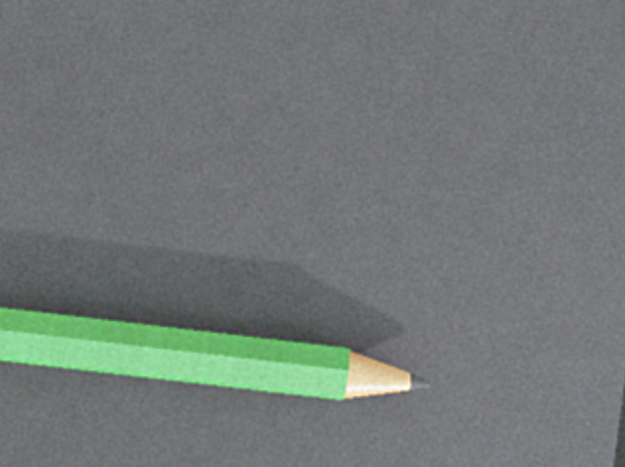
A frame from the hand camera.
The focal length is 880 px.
- What depth does the camera see the surface at (x=523, y=32) at (inches)? Tell me briefly.
- Close to 6.7 inches.
- Is the pencil at pixel (x=48, y=339) less than 9.2 inches from the camera? Answer yes or no.
- Yes.
- Please report the distance between the lens and the surface at (x=217, y=243). Answer in inches. Tell me briefly.
- Looks like 7.0 inches.
- Compute the norm of the vector from the pencil at pixel (x=48, y=339) to the surface at (x=351, y=448). Answer in inches. Tell me briefly.
- Roughly 2.7 inches in a straight line.
- Distance between the surface at (x=202, y=28) and the surface at (x=217, y=243) please
Answer in inches. Tell me briefly.
- Somewhere around 1.7 inches.
- Work out how far the surface at (x=434, y=178) is from the camera's viewpoint. Answer in inches. Tell me briefly.
- Around 7.0 inches.
